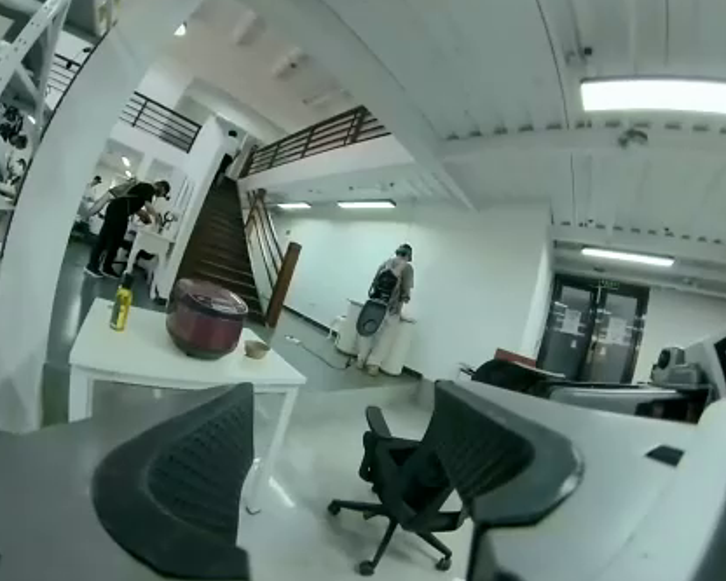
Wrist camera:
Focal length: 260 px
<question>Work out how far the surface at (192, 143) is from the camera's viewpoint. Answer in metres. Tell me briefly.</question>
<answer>5.4 metres or so.</answer>
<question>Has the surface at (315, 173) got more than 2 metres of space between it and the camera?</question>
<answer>yes</answer>
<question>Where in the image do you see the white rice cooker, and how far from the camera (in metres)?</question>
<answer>I can't spot any white rice cooker.</answer>
